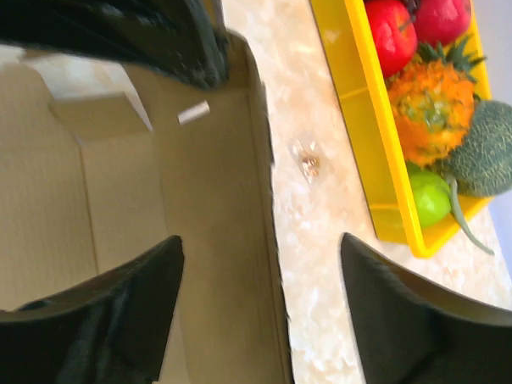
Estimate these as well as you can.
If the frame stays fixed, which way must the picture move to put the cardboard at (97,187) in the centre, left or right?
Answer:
right
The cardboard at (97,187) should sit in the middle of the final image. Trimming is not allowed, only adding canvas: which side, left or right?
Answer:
left
